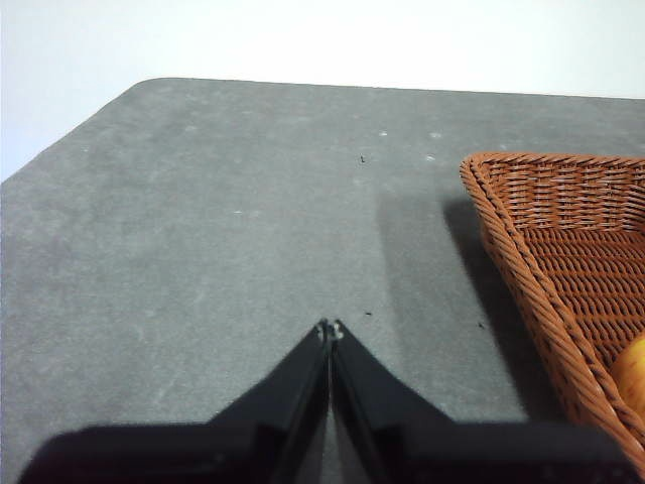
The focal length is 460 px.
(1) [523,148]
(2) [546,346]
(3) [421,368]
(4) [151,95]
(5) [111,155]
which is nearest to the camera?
(2) [546,346]

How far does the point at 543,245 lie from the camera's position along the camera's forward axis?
0.36 m

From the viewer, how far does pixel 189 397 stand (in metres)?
0.24

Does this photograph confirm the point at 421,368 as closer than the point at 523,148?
Yes

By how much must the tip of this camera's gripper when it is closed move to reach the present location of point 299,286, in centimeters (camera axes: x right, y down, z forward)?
(-2.1, 0.4, 19.0)

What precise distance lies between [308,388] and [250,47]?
0.69 metres

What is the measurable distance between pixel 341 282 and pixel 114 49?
577 millimetres

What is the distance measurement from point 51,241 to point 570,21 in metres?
0.72

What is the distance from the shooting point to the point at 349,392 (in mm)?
91

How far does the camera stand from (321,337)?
0.384 feet

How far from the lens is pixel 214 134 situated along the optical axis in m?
0.54

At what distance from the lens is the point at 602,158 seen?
1.227ft

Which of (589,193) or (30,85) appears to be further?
(30,85)

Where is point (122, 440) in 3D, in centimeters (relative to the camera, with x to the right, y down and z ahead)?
(-2.5, 2.4, 5.5)

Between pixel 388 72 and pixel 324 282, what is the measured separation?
1.624 ft

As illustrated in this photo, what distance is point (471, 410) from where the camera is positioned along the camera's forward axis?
0.811ft

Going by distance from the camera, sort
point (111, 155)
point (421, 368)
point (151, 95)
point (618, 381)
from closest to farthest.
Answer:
point (618, 381) → point (421, 368) → point (111, 155) → point (151, 95)

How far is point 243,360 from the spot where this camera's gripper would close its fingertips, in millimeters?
149

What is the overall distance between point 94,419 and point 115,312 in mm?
79

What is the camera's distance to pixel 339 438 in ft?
0.36

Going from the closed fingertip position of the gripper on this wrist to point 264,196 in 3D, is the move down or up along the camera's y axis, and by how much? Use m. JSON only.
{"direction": "up", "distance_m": 0.070}

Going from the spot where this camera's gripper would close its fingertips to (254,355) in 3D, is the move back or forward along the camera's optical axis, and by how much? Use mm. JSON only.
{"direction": "forward", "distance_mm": 137}

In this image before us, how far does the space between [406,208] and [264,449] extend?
1.229 feet

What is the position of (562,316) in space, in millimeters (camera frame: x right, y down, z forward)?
(110, 35, 218)

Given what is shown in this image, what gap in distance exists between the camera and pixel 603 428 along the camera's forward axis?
0.17 metres

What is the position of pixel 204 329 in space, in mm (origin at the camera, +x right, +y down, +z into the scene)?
(-79, 54, 286)
